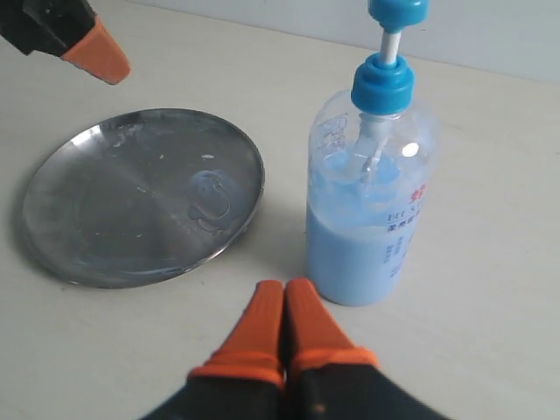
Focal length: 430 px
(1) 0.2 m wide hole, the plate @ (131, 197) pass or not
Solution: No
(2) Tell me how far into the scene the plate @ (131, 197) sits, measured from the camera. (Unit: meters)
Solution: 0.475 m
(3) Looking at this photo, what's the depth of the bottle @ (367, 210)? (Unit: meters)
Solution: 0.285 m
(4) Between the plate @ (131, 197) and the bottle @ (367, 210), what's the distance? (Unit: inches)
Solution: 11.5 in
